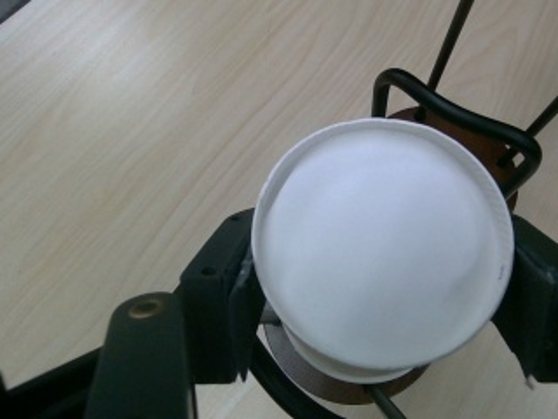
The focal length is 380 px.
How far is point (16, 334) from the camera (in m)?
0.226
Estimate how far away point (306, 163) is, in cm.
8.3
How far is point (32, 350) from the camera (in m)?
0.223
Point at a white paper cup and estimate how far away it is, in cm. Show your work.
Position in the image: (384, 241)
Opposite edges: (268, 300), (496, 186)
Span in the image = sqrt((496 - 268)^2 + (300 - 186)^2) = 255 px
Physical span ≈ 5.3 cm
Depth = focal length * physical span / span in the image = 380 * 5.3 / 255 = 7.9 cm
